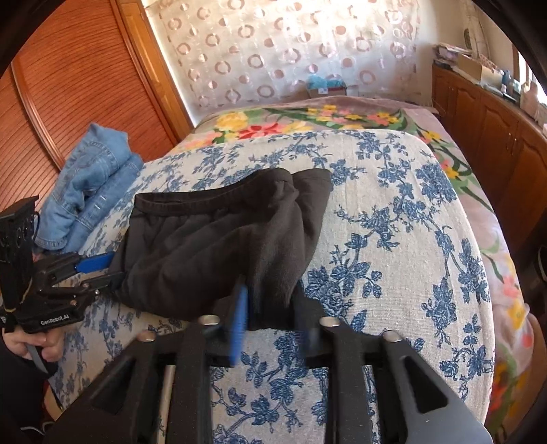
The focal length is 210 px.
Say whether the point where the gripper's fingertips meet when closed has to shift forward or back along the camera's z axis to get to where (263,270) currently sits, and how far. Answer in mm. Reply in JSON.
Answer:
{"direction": "back", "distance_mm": 21}

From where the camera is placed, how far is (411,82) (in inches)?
46.23

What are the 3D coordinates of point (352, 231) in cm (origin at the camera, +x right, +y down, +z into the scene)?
(6.9, 0.4, 16.2)

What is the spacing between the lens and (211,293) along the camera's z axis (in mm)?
133

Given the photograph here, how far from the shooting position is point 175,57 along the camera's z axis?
1431 mm

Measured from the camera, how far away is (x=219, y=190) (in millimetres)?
187

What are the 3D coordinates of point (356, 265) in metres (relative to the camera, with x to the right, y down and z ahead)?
(0.065, 0.029, 0.144)

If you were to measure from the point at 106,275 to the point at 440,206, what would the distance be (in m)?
0.332

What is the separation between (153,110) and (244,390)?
1365 millimetres

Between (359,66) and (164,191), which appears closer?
(164,191)

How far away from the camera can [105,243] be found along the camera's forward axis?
250 millimetres

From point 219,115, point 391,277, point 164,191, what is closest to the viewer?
point 391,277

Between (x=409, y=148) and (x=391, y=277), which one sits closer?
(x=391, y=277)

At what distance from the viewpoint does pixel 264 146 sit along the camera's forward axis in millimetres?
284

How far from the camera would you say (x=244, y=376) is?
112 mm

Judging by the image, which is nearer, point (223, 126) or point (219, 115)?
point (223, 126)

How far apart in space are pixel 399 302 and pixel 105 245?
356 mm

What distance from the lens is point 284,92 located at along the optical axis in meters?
1.635

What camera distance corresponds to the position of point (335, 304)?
5.13 inches

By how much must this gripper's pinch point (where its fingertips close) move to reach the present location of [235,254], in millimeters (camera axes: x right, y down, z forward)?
(-21, -19, 1)

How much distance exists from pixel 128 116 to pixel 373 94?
1.850 metres

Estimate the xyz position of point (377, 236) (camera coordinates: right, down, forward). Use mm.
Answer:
(88, 8, 153)

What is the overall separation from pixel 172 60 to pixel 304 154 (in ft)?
7.312

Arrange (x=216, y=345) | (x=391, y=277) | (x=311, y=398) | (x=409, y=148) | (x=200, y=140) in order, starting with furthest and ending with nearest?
1. (x=200, y=140)
2. (x=409, y=148)
3. (x=391, y=277)
4. (x=311, y=398)
5. (x=216, y=345)

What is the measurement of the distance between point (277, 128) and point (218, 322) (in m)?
1.014

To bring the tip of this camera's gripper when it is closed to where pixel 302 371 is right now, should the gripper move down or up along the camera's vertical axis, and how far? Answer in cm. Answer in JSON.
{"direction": "down", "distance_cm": 5.3}

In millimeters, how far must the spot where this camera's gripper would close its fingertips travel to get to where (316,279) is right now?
38
